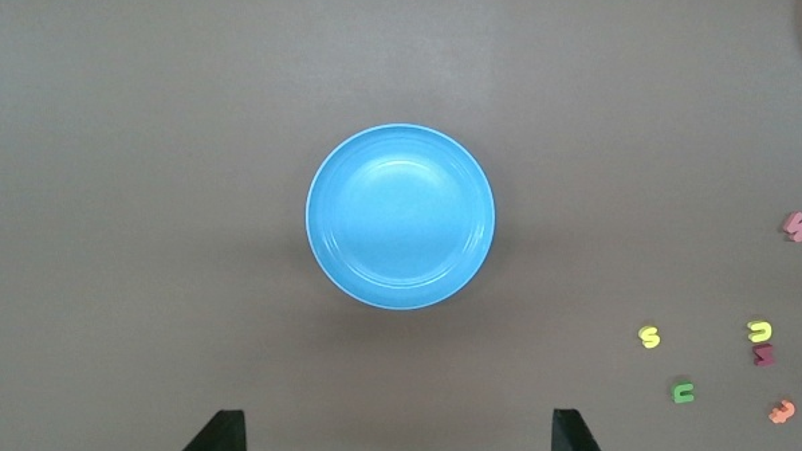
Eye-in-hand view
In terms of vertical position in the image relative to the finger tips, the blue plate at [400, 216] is further up.
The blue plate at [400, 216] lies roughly 16.1 inches from the fingertips.
